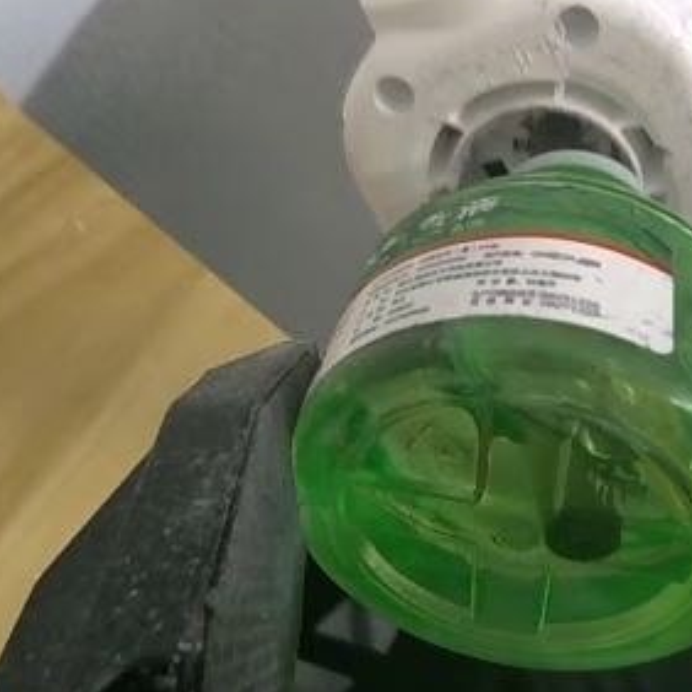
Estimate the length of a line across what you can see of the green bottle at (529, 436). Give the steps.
Actual span ≈ 5.2 cm
Edge pixels: (509, 177), (547, 666)
Span in pixels = √((547 − 509)² + (666 − 177)²) = 490 px
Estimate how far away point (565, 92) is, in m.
0.138
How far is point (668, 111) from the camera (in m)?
0.136
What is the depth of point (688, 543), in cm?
9.0
